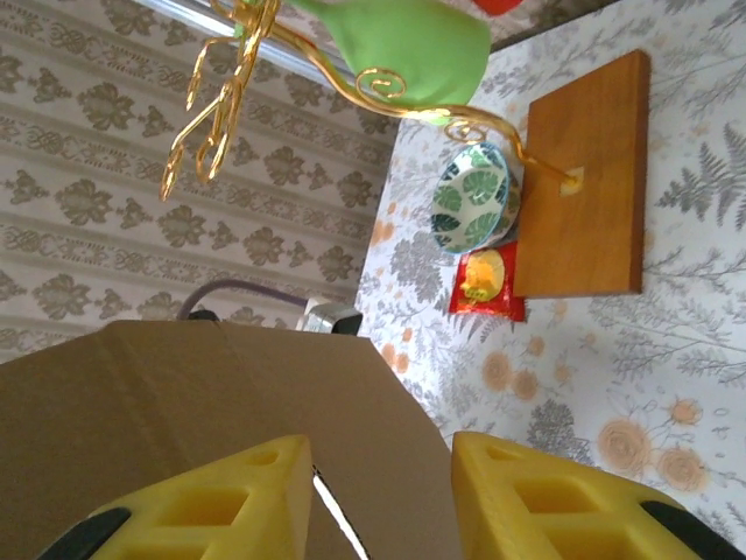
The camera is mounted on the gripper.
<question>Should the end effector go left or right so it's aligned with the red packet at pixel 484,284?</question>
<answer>right</answer>
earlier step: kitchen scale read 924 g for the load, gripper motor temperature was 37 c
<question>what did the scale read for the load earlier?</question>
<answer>the scale read 924 g.</answer>
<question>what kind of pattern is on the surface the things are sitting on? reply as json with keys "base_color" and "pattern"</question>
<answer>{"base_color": "white", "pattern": "flowers and leaves"}</answer>
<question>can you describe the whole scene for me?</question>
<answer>a wooden board with a curly gold metal stand sits on a white floral surface, next to a green and white bowl and a small red packet. something green is near the stand at the top, and a large brown cardboard piece fills the lower left. behind it all is patterned wallpaper, and two yellow gripper fingers poke in from the bottom.</answer>
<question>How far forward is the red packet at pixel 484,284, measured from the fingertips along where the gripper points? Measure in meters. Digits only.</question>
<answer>0.375</answer>
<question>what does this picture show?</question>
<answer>a gripper with yellow fingers is over a floral-patterned surface with a gold wire stand on a wooden base, a leaf-patterned bowl, a red packet and a big piece of cardboard.</answer>
